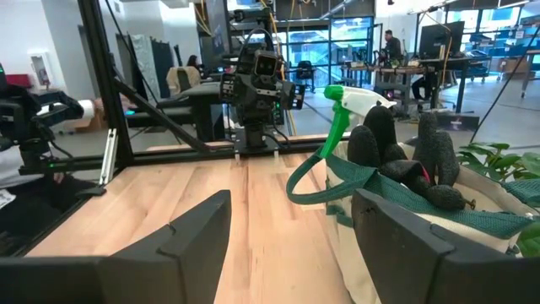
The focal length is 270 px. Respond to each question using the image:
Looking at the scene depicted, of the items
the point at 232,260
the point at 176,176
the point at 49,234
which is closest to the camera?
the point at 232,260

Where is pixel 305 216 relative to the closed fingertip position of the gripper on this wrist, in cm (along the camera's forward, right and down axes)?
(35.2, 5.3, 8.8)

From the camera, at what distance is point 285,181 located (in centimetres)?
59.5

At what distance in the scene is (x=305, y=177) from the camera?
60.8cm

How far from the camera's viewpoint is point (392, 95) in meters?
4.836

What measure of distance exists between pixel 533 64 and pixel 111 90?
663.9cm

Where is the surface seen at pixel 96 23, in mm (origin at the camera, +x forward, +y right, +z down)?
(641, -406, -307)

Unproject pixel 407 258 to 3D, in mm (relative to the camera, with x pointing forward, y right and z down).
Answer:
(71, 37, 28)

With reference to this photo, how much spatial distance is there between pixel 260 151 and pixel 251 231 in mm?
338

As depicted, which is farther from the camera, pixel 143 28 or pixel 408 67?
pixel 143 28

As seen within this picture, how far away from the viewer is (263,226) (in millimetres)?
438

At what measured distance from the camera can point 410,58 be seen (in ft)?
14.655

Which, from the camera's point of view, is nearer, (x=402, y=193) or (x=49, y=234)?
(x=402, y=193)

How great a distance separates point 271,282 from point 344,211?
14.0cm

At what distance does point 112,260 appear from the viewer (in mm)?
36

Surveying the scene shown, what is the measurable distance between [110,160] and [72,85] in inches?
183.57

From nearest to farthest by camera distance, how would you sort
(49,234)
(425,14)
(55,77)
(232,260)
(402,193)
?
(402,193) → (232,260) → (49,234) → (55,77) → (425,14)

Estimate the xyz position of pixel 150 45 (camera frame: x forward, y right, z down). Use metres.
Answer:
(4.418, -1.907, -1.752)

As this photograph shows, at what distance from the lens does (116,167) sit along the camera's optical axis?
28.88 inches

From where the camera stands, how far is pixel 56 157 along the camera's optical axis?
0.766 meters

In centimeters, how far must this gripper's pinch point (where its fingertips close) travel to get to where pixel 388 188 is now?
15.1

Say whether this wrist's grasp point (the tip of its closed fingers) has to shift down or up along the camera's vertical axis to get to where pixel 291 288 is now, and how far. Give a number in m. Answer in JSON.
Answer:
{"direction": "down", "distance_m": 0.138}

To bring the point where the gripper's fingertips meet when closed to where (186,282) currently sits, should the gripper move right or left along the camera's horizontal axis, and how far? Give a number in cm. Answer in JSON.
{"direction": "left", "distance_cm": 2.9}

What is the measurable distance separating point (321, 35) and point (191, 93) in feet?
14.090

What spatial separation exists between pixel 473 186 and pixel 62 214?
0.628 metres

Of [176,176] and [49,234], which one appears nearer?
[49,234]

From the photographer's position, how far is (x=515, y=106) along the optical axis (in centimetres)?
451.9
